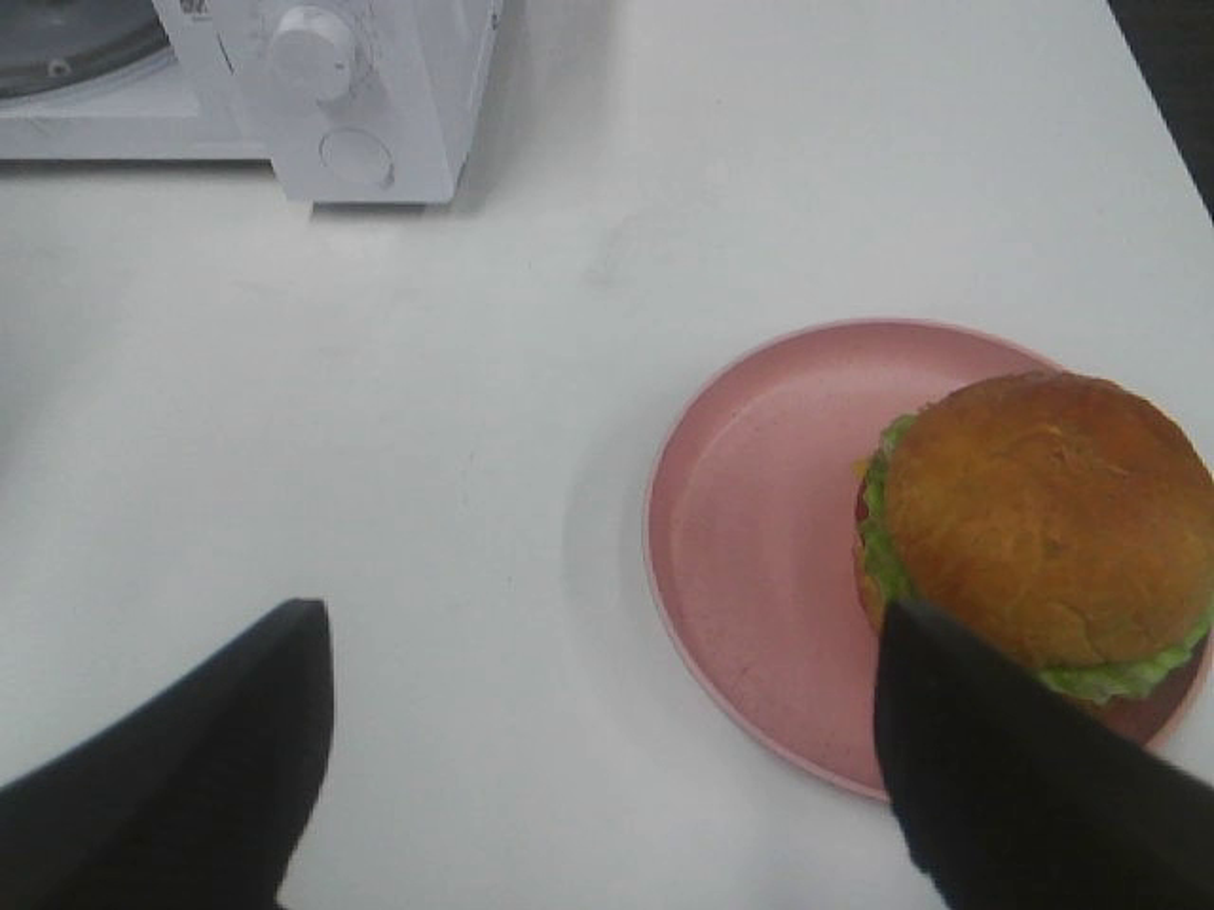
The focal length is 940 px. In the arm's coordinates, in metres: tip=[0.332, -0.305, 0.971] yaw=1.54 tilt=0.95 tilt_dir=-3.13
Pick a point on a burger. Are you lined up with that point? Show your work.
Burger: pixel (1046, 522)
Spot straight below the gripper: (630, 900)
Offset right in the picture ~ 0.127 m
Offset up in the picture ~ 0.091 m
Picture right, in the arm's axes = (cos(yaw), sin(yaw)) = (cos(1.54), sin(1.54)) = (0.031, 1.000)
Picture up, in the arm's axes = (-sin(yaw), cos(yaw)) = (-1.000, 0.031)
Move = offset right * picture right + offset up * picture up = 0.127 * (0.031, 1.000) + 0.091 * (-1.000, 0.031) = (-0.087, 0.130) m
Goal = tip + move = (0.332, -0.305) + (-0.087, 0.130) = (0.245, -0.175) m
Length of the move = sqrt((-0.087)**2 + 0.130**2) = 0.156 m
Lined up (within 0.02 m)? 0.156 >= 0.02, so no
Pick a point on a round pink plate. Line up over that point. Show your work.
Round pink plate: pixel (759, 531)
Spot straight below the gripper: (630, 900)
Offset right in the picture ~ 0.056 m
Offset up in the picture ~ 0.136 m
Picture right, in the arm's axes = (cos(yaw), sin(yaw)) = (cos(1.54), sin(1.54)) = (0.031, 1.000)
Picture up, in the arm's axes = (-sin(yaw), cos(yaw)) = (-1.000, 0.031)
Move = offset right * picture right + offset up * picture up = 0.056 * (0.031, 1.000) + 0.136 * (-1.000, 0.031) = (-0.134, 0.060) m
Goal = tip + move = (0.332, -0.305) + (-0.134, 0.060) = (0.198, -0.245) m
Length of the move = sqrt((-0.134)**2 + 0.060**2) = 0.147 m
Lined up already (within 0.02 m)? 0.147 >= 0.02, so no
